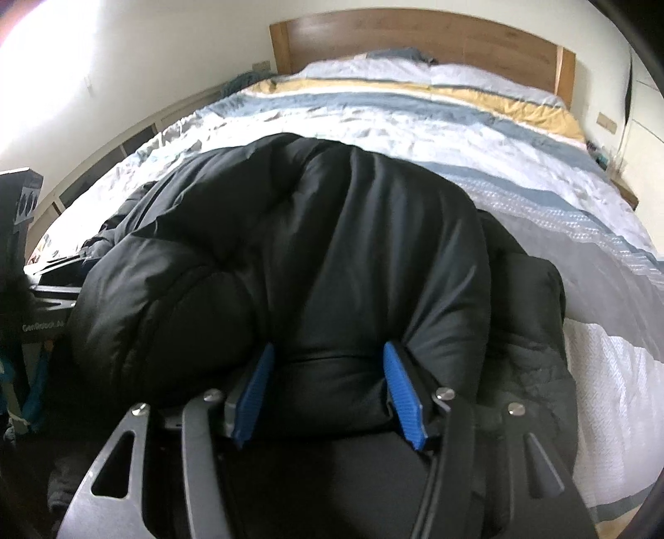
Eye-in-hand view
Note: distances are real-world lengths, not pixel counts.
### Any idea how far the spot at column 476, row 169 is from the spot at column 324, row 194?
around 14.2 inches

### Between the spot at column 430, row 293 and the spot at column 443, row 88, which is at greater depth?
the spot at column 443, row 88

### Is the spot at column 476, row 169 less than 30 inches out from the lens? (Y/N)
Y

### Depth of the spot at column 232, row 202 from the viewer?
around 5.1 inches

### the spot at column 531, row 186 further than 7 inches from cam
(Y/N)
Y

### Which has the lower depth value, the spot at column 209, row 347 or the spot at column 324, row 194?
the spot at column 209, row 347

